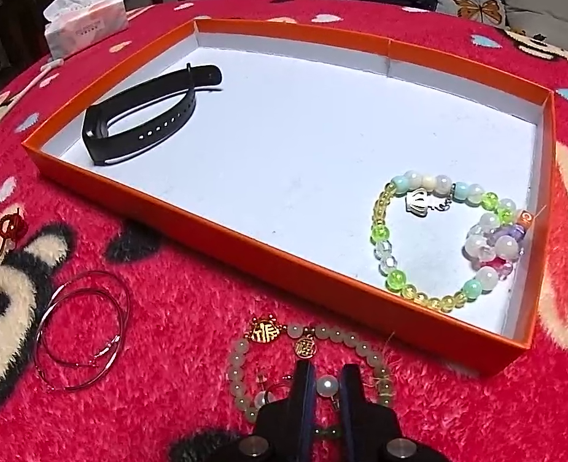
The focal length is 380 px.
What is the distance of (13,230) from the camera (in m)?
0.195

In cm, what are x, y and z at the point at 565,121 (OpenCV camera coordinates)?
(20.1, -8.8, 21.2)

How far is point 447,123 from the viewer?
0.214 meters

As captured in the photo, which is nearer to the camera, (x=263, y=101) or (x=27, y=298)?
(x=27, y=298)

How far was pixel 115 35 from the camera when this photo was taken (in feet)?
1.513

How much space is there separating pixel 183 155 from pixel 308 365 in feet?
0.497

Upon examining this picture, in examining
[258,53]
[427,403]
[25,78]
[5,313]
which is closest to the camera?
[427,403]

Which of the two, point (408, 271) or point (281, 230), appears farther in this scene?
point (281, 230)

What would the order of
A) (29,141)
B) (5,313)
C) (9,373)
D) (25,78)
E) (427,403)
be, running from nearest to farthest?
(427,403) < (9,373) < (5,313) < (29,141) < (25,78)

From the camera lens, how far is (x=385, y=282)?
0.488 feet

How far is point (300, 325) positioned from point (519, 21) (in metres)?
1.686

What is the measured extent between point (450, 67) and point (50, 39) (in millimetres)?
503

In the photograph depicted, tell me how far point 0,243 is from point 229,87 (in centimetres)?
19.5

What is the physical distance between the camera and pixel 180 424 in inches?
4.73

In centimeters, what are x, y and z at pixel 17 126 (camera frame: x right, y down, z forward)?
(-28.5, -11.8, 31.7)

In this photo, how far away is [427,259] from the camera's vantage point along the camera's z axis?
5.99 inches

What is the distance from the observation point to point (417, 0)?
1125 millimetres

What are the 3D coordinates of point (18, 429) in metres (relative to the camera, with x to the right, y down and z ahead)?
(-0.121, 0.081, 0.119)

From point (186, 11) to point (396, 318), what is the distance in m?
0.528

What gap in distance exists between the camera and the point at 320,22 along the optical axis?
0.355 metres

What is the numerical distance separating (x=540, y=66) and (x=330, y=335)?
12.81 inches

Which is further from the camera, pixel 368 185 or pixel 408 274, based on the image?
pixel 368 185

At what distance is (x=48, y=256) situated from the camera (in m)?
0.182
